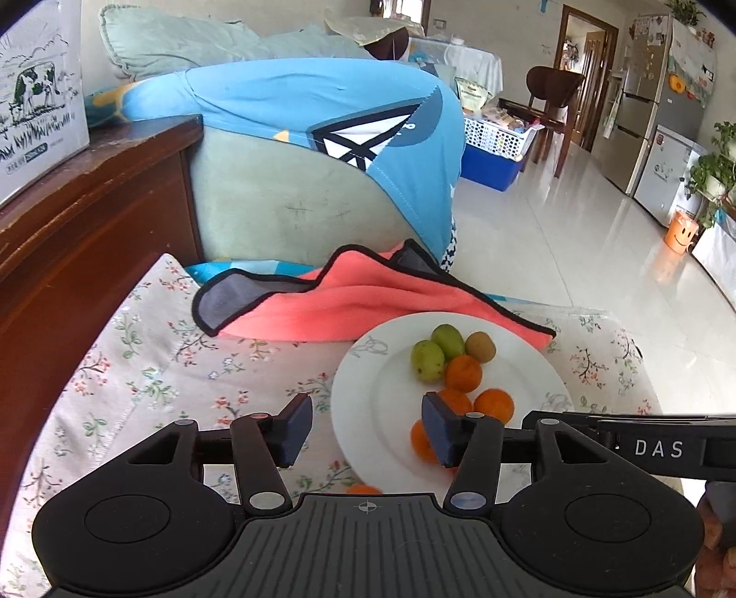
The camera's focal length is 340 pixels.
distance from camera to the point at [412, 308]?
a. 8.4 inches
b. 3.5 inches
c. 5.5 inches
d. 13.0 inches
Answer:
d.
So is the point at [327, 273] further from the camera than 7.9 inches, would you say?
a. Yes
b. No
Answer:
a.
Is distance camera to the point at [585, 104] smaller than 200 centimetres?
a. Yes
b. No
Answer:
b.
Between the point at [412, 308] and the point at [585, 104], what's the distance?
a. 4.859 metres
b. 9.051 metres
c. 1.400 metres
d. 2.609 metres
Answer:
a.
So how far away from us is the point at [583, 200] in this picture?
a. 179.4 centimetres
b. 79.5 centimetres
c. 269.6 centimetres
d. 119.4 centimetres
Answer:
a.
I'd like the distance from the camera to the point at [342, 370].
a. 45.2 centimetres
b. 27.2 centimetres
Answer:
b.
